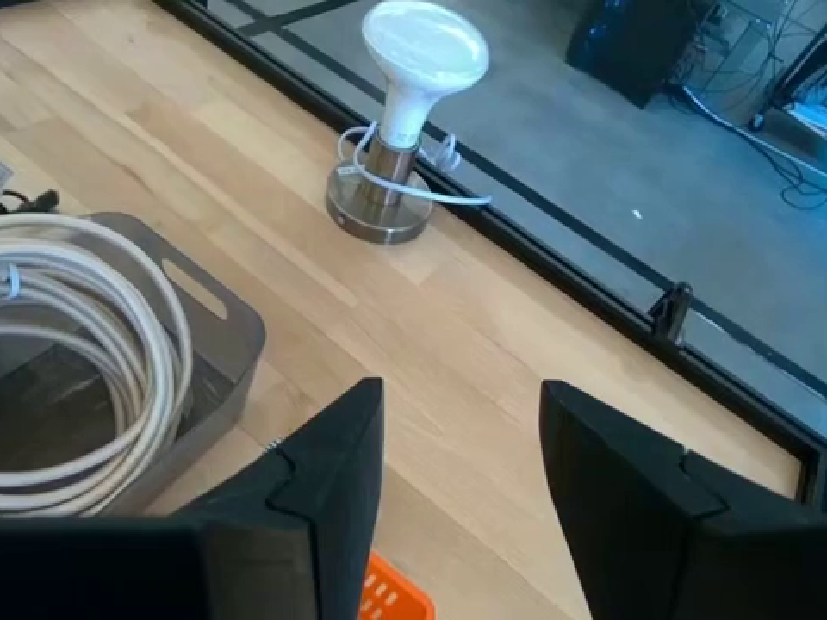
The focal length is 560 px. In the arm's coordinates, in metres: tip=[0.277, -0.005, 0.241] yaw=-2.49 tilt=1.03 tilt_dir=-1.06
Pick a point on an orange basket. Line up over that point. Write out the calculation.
Orange basket: pixel (385, 595)
Going straight down, the gripper lands at: (326, 619)
Error right in the picture: about 0.023 m
Error up in the picture: about 0.004 m
Picture right, in the arm's axes = (cos(yaw), sin(yaw)) = (cos(-2.49), sin(-2.49)) = (-0.795, -0.606)
Picture up, in the arm's axes = (-sin(yaw), cos(yaw)) = (0.606, -0.795)
Move = error right * picture right + error up * picture up = 0.023 * (-0.795, -0.606) + 0.004 * (0.606, -0.795) = (-0.016, -0.017) m
New position = tip + move = (0.277, -0.005) + (-0.016, -0.017) = (0.261, -0.022) m
Length of the move = sqrt((-0.016)^2 + (-0.017)^2) = 0.023 m
Already lined up (within 0.02 m)? 0.023 >= 0.02, so no
